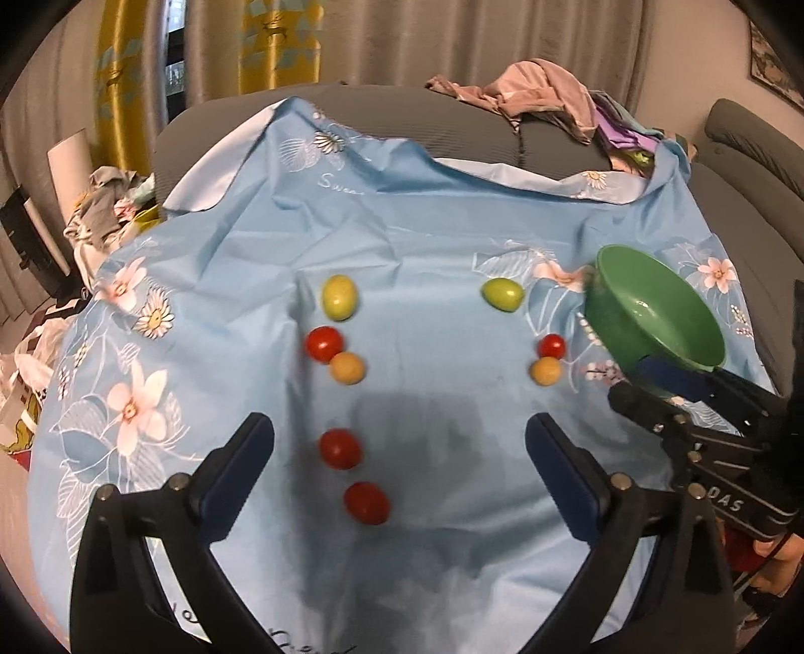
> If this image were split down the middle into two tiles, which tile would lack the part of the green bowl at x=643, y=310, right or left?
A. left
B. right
A
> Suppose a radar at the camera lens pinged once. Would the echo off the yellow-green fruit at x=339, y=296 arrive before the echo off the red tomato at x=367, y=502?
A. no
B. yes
A
